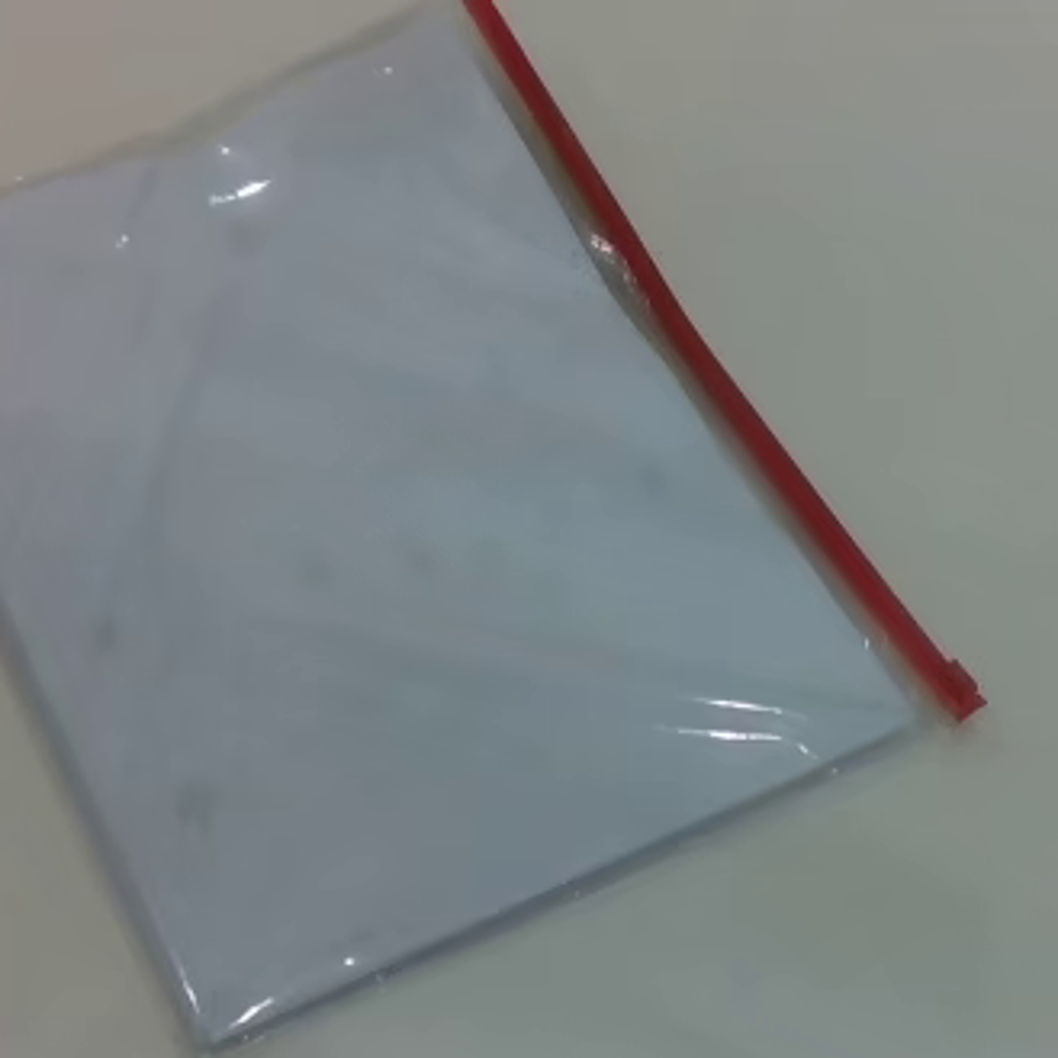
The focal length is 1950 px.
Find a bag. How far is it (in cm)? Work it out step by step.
Position in the image: (381, 506)
Edge pixels: (11, 664), (700, 338)
Apparent span = sqrt((700 - 11)^2 + (664 - 338)^2) = 762 px
Actual span ≈ 23.2 cm
Distance = focal length * actual span / apparent span = 1950 * 23.2 / 762 = 59.4 cm
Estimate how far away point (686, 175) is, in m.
0.66
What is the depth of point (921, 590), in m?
0.58
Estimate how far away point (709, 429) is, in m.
0.61
